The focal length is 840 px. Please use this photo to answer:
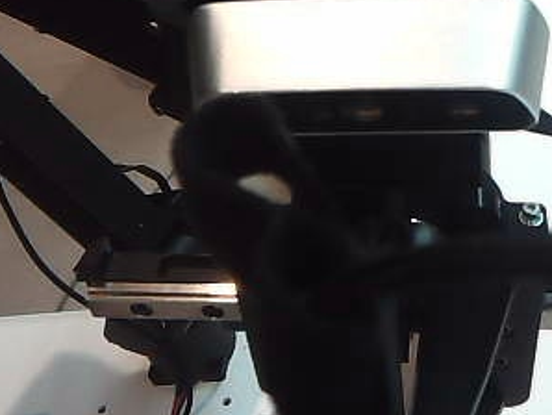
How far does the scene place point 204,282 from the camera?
0.291m

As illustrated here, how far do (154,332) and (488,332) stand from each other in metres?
0.391

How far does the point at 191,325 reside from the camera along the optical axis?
1.911 feet

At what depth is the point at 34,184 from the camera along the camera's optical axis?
0.499 metres

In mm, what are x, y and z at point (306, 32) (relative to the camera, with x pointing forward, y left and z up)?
(192, -7, 40)

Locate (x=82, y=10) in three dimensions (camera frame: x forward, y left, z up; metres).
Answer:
(0.344, 0.077, 0.079)

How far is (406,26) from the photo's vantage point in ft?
0.610

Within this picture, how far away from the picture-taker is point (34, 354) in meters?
0.685

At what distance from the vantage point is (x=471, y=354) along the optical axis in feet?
0.665

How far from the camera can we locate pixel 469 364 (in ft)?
0.663

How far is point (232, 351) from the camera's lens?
2.056 feet

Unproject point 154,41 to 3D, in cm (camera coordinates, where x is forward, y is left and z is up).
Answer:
(33.1, 4.7, 6.4)

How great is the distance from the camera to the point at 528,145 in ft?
2.173
